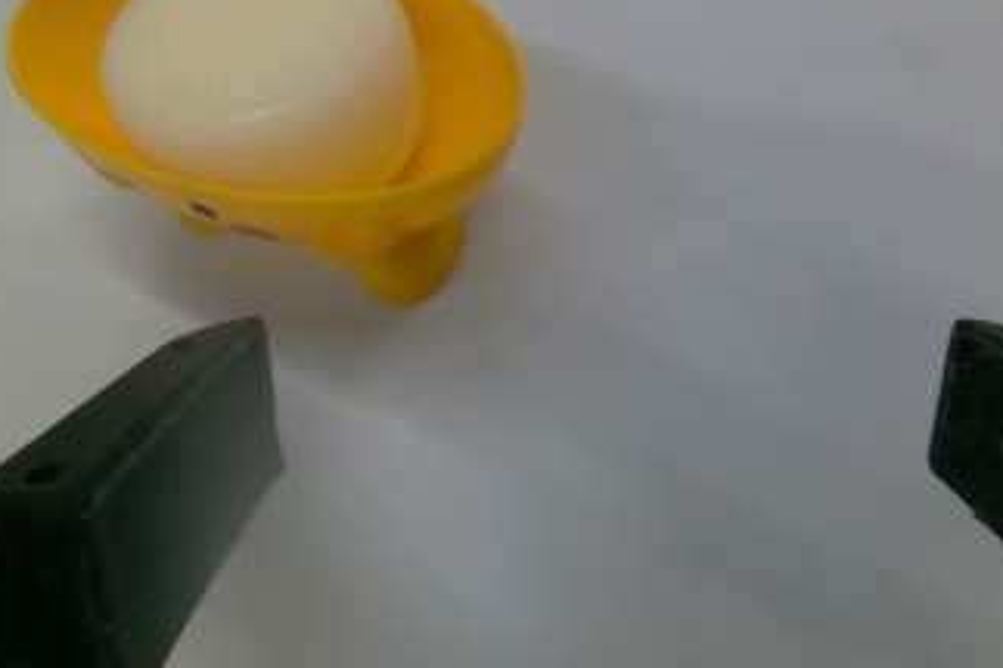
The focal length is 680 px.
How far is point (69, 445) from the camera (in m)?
0.063
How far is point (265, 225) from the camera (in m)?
0.136
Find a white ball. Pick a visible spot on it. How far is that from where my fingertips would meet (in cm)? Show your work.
Where the fingertips would meet: at (592, 334), depth ≈ 11.2 cm
White ball: at (262, 79), depth ≈ 13.4 cm
Ahead = object depth - fingertip depth = 13.4 - 11.2 = 2.2 cm
Right of the fingertips ≈ -6.4 cm
Down from the fingertips ≈ -4.9 cm
Total distance = sqrt(ahead^2 + right^2 + down^2) = sqrt(2.2^2 + (-6.4)^2 + (-4.9)^2) = 8.4 cm
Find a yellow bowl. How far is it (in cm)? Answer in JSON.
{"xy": [386, 228], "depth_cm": 13.7}
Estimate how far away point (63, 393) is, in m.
0.175
